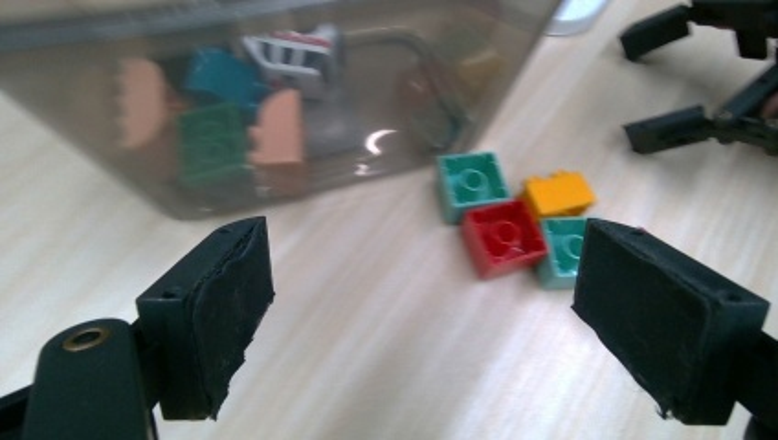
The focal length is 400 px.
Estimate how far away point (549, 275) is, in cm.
19.8
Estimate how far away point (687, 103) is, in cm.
27.9
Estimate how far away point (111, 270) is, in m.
0.202
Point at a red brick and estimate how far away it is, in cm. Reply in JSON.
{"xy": [503, 237], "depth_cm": 20.7}
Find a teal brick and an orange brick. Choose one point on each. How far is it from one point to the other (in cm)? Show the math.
Teal brick: at (472, 180), depth ≈ 21.9 cm
Orange brick: at (558, 193), depth ≈ 20.1 cm
Gap in the image plane ≈ 4.1 cm
Depth gap = 21.9 - 20.1 = 1.8 cm
Straight-line distance = √(gap in the image plane² + depth gap²) = √(4.1² + 1.8²) = 4.5 cm
